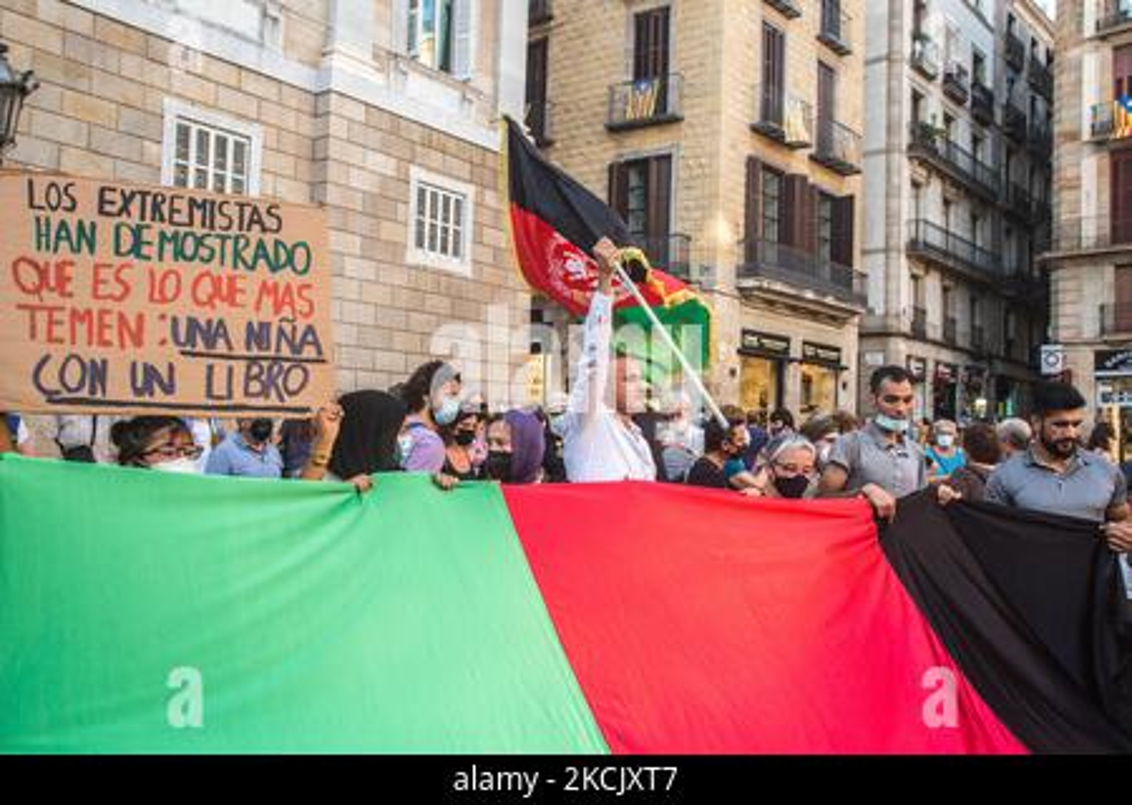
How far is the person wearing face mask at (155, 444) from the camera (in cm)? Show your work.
Edge pixels: (111, 439), (197, 447)
True span ≈ 32.2 cm
Span in pixels = √((197 - 111)² + (447 - 439)²) = 86 px
Focal length ≈ 1070 px
Depth = focal length · true span / span in pixels = 1070 · 32.2 / 86 = 400.6 cm
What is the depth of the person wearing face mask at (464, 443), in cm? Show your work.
Edge pixels: (462, 408), (462, 479)
True span ≈ 38.0 cm
Span in pixels = 479 - 408 = 71 px
Depth = focal length · true span / span in pixels = 1070 · 38.0 / 71 = 572.7 cm
